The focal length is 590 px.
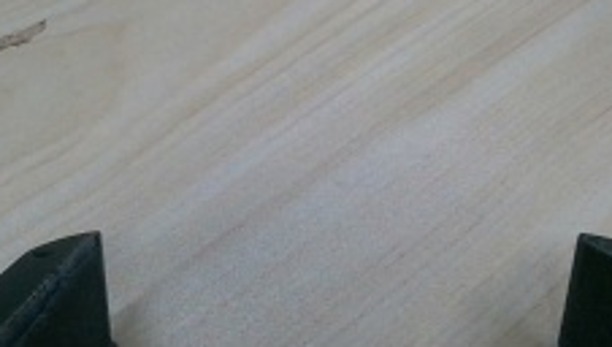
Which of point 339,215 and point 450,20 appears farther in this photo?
point 450,20

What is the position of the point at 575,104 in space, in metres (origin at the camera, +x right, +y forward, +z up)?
(0.063, 0.142, 0.016)

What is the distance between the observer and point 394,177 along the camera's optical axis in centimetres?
12.9

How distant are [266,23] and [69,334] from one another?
99 mm

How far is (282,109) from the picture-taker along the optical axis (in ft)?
0.450

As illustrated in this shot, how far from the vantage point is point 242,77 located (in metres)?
0.142

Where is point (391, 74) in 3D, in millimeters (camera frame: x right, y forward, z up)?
(20, 144, 23)

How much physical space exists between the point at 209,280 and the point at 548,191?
7.5 centimetres

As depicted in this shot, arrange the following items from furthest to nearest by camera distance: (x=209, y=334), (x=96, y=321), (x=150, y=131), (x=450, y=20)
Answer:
(x=450, y=20)
(x=150, y=131)
(x=209, y=334)
(x=96, y=321)

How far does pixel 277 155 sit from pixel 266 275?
0.028m

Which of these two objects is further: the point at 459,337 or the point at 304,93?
the point at 304,93

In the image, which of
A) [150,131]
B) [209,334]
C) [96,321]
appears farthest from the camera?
[150,131]

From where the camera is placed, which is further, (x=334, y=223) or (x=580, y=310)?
(x=334, y=223)

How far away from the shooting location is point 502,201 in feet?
0.418

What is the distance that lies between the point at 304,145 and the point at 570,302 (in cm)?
6.4

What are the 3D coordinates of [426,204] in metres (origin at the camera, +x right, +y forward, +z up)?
(0.026, 0.126, -0.007)

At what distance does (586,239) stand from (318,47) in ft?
0.264

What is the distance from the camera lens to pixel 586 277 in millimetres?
89

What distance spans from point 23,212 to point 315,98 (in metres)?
0.069

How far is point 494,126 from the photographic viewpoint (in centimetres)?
13.7

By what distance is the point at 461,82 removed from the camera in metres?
0.144

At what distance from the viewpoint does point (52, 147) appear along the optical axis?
12.9 centimetres

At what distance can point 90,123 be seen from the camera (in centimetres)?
13.3
